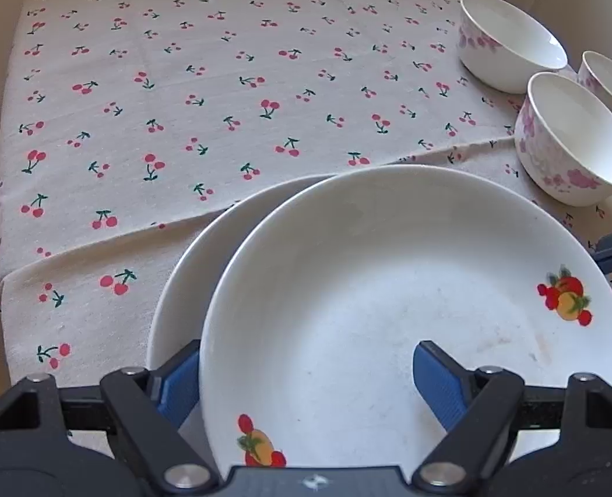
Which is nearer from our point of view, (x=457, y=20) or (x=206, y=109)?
(x=206, y=109)

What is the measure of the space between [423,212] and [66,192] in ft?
0.603

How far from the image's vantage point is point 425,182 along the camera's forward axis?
0.178 meters

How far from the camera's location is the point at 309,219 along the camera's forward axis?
16.3 cm

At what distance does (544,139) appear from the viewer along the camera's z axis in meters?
0.247

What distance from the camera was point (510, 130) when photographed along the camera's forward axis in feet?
1.038

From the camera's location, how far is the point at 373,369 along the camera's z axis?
0.160 metres

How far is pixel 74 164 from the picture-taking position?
0.220 meters

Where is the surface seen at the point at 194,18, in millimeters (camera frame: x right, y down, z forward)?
(-90, -184, 307)

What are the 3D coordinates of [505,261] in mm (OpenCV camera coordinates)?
(90, 6, 183)

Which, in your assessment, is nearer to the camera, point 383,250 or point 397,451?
point 397,451

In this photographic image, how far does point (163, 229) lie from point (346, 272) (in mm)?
98

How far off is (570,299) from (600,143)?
20.1 centimetres

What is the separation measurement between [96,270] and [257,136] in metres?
0.123

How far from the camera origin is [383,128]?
0.284 metres

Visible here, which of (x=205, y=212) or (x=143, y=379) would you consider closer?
(x=143, y=379)

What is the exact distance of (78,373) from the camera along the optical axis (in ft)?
0.553

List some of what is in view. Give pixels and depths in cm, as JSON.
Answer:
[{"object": "cherry-print cloth", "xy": [204, 87], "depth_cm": 26.9}]
